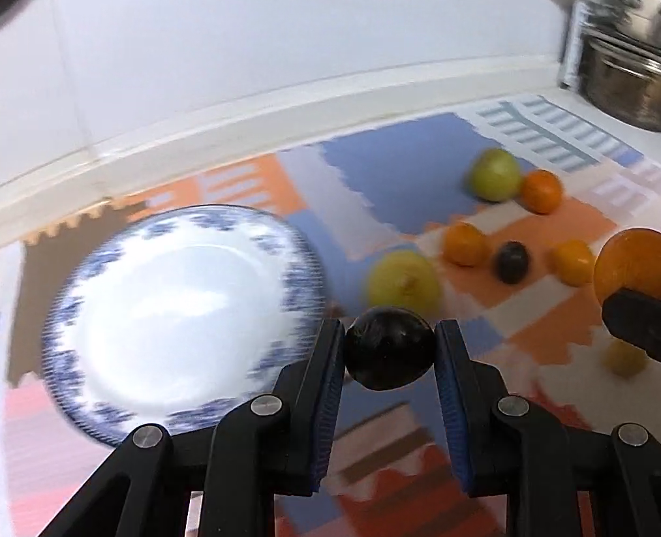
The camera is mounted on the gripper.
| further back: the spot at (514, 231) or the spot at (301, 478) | The spot at (514, 231). |
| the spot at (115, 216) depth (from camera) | 35.4 cm. |
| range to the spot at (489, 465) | 6.6 cm. |
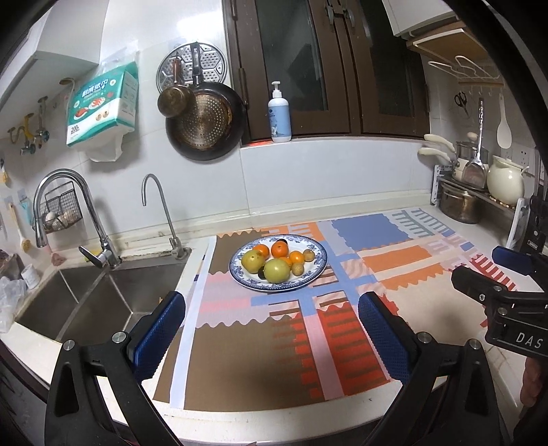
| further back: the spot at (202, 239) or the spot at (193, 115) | The spot at (202, 239). |
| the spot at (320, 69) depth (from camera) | 51.7 cm. |
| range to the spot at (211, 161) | 55.8 cm. |
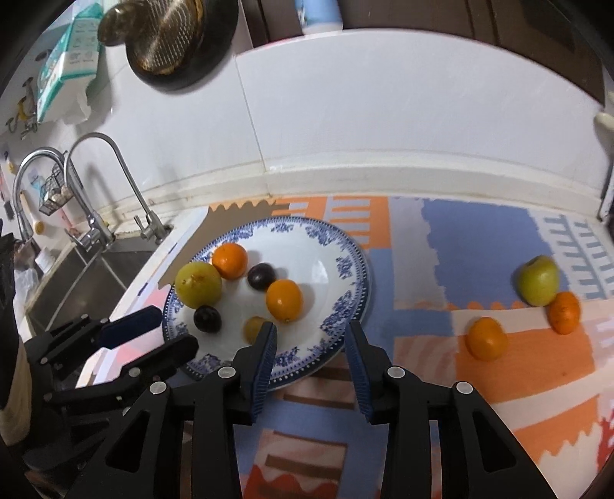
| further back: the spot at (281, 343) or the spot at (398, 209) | The spot at (398, 209). |
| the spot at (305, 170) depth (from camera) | 33.9 cm. |
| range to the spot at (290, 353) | 17.1 cm. |
